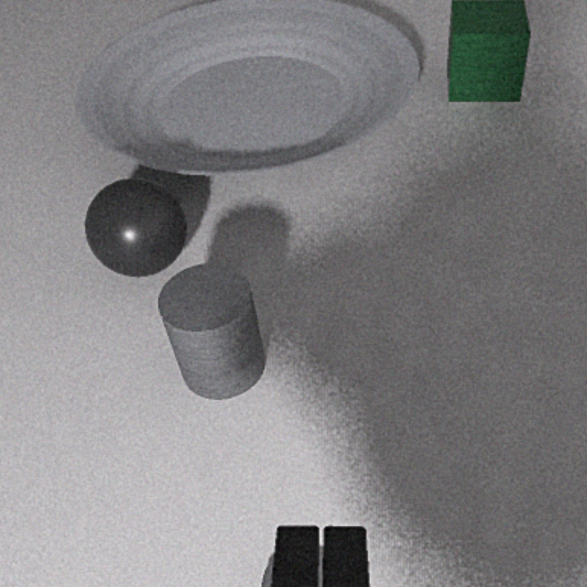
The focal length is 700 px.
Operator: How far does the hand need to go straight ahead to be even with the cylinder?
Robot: 0.098 m
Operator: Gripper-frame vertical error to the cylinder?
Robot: Up 0.005 m
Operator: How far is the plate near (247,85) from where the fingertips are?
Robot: 0.322 m
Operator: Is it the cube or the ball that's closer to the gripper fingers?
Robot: The ball
